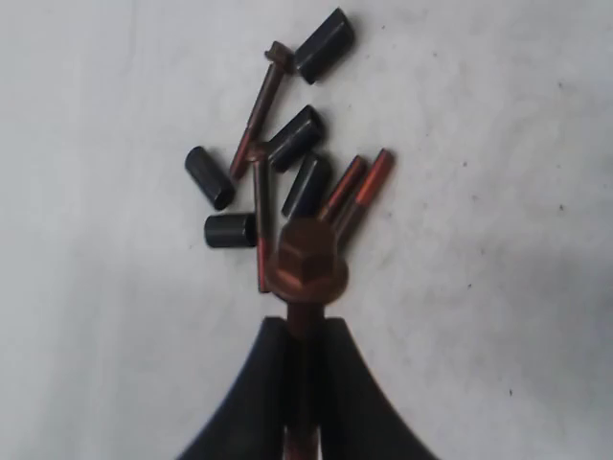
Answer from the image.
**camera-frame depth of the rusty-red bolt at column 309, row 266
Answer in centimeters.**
9.4 cm

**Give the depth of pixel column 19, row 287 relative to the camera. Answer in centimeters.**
36.7 cm

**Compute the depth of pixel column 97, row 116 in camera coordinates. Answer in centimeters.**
32.4 cm

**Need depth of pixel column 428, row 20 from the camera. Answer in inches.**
8.8 in

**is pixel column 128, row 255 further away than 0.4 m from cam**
no

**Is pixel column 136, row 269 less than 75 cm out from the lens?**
yes

